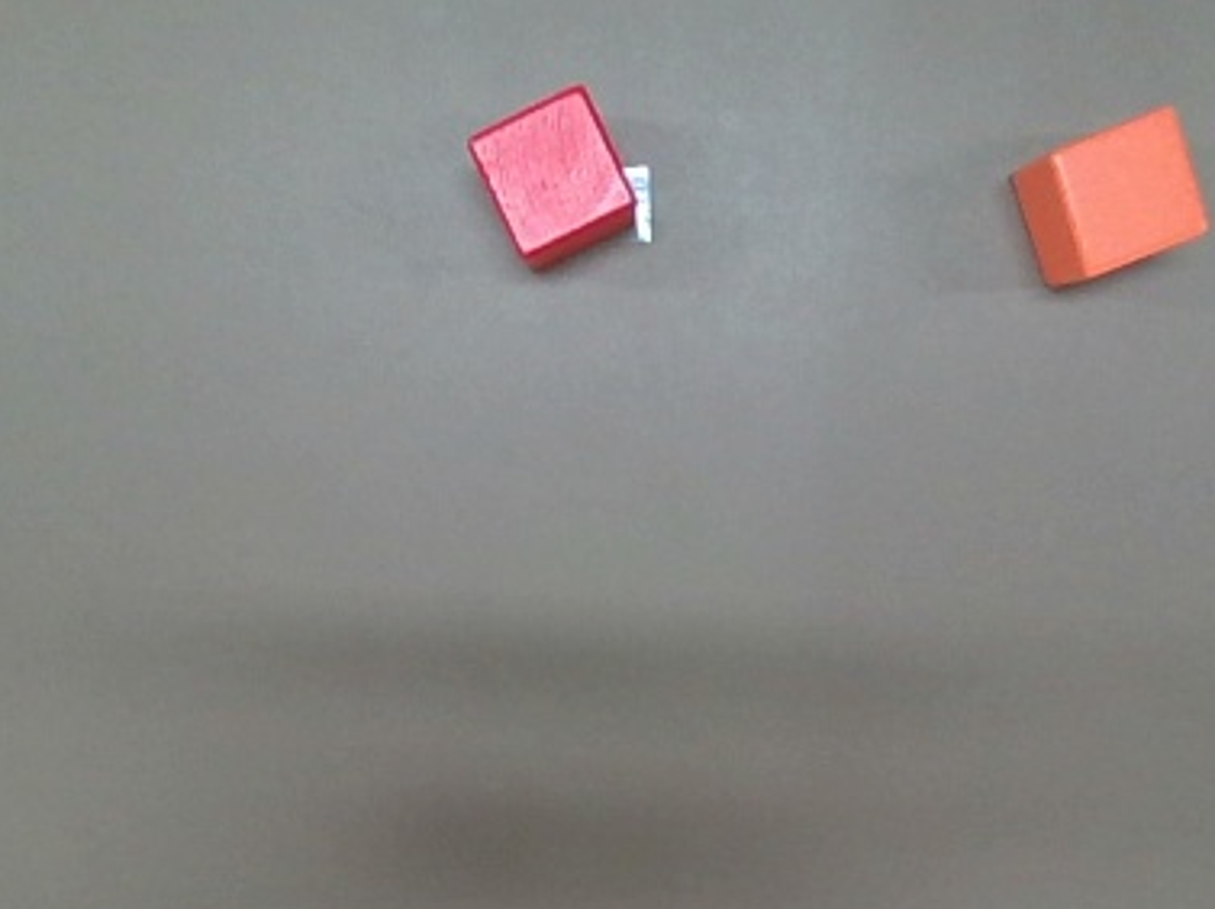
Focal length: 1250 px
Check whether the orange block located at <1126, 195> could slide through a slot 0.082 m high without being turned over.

Yes.

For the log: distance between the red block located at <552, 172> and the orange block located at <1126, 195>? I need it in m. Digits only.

0.216

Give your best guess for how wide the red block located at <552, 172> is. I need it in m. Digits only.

0.048

